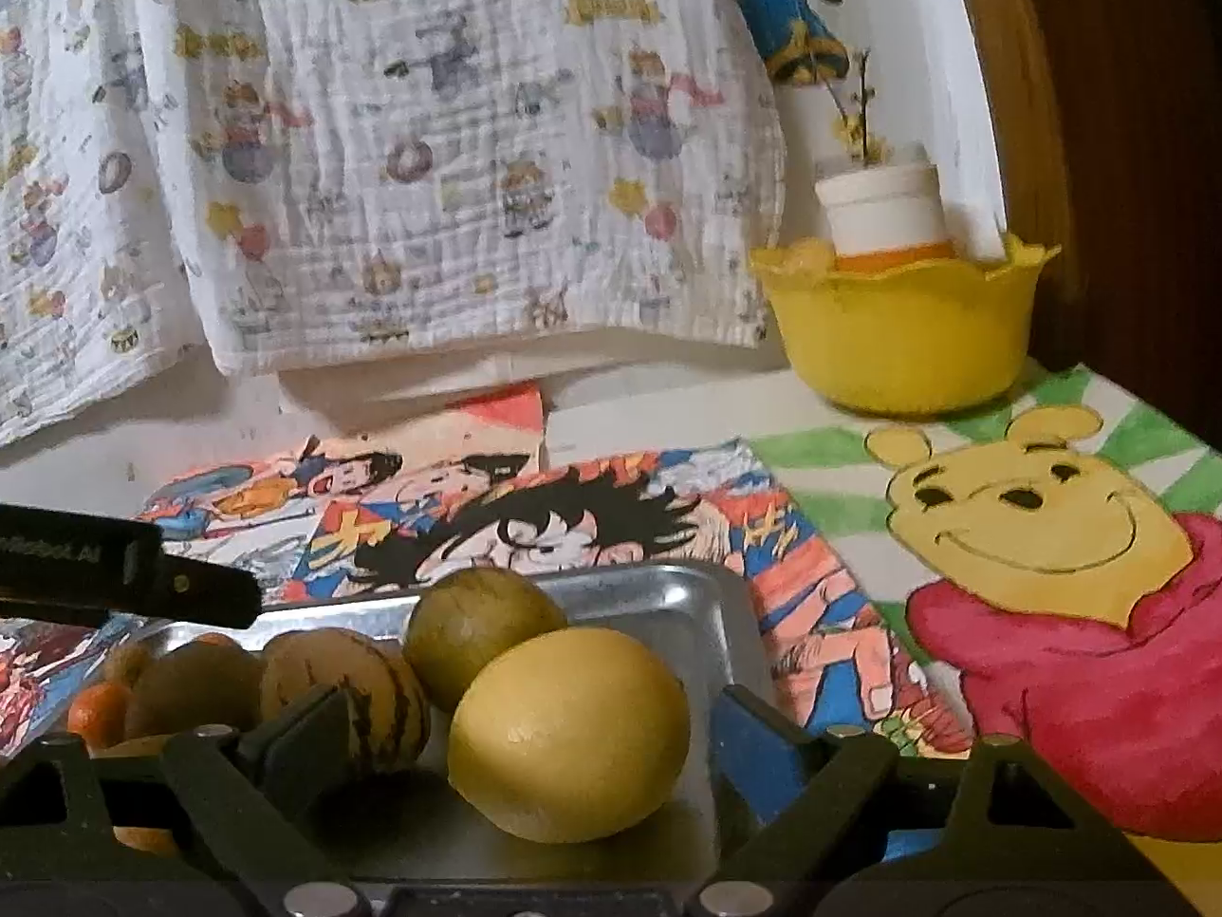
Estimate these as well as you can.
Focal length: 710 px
<question>In the robot's view, is the large yellow fruit at (571,739) narrower than 2 cm?</question>
<answer>no</answer>
<question>Toward which side of the frame must the printed cloth at (292,117) be moved to get to the large yellow fruit at (571,739)? Say left or right.</question>
<answer>right</answer>
<question>Assuming the metal tray at (392,828) stays put, should the printed cloth at (292,117) be carried down or up in the picture to reach it?</question>
<answer>down</answer>
